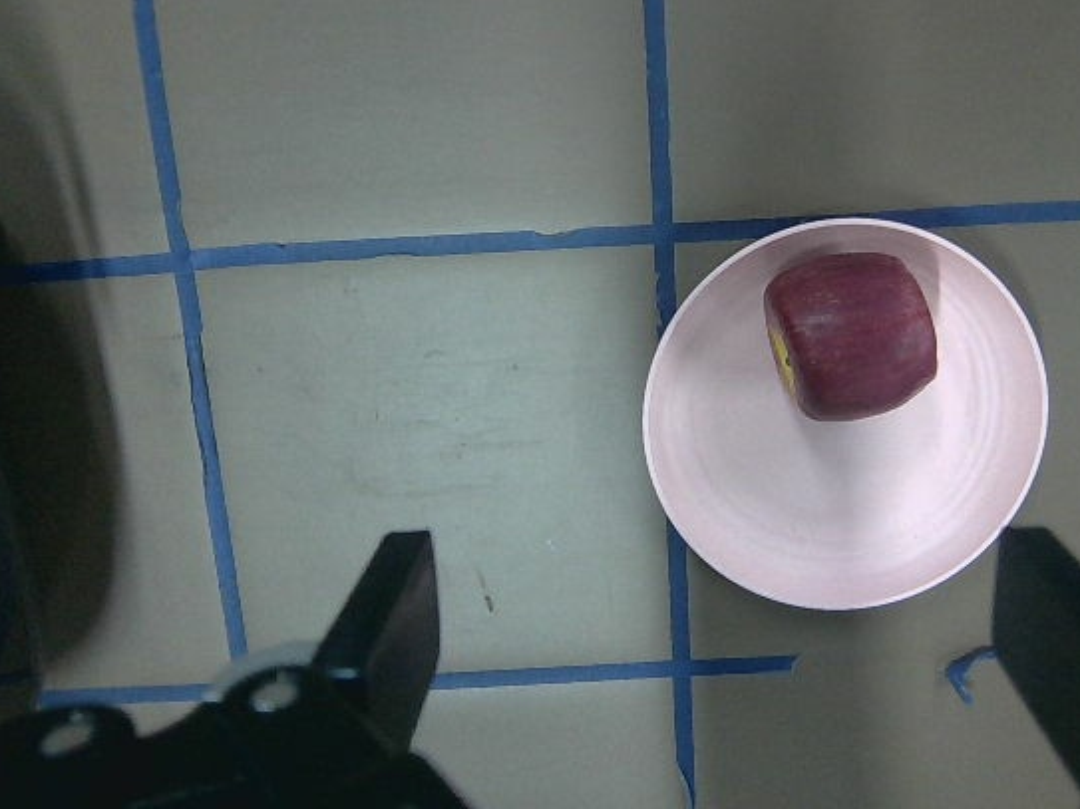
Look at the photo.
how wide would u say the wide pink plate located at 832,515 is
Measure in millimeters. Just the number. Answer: 196
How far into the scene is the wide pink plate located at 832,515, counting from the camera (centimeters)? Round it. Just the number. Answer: 48
